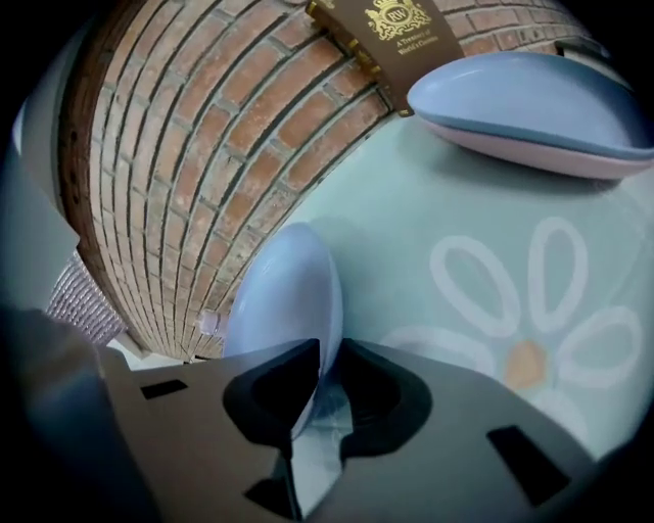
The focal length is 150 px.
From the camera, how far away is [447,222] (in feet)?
0.31

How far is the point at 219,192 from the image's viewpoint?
241mm

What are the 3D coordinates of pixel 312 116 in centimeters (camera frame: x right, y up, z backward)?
(-2.9, 22.0, -18.6)

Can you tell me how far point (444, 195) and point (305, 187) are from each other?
0.764 feet

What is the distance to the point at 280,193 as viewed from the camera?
0.886 feet

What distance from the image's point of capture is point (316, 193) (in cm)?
26.2

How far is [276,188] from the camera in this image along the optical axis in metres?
0.26

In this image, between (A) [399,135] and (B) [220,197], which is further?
(B) [220,197]

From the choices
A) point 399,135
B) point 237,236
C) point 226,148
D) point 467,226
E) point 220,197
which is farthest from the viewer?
point 237,236

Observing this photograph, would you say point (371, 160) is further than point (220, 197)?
No

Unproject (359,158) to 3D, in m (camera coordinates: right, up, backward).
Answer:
(0.044, 0.155, -0.210)

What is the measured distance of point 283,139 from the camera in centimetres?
20.4

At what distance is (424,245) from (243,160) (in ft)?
0.95

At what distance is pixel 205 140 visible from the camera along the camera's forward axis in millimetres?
171

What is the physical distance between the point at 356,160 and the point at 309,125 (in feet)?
0.31

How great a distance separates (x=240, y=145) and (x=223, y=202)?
0.380 ft

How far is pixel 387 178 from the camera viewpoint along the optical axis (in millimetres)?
155
